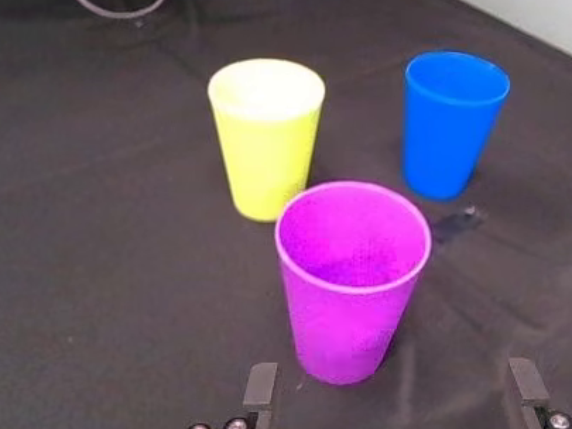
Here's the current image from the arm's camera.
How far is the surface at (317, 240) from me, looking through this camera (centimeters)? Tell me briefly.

26.5 centimeters from the camera.

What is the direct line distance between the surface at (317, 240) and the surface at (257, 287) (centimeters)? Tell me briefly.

The distance is about 6.3 centimeters.

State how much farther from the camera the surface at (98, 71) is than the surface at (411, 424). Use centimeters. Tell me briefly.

Estimated 23.1 centimeters.

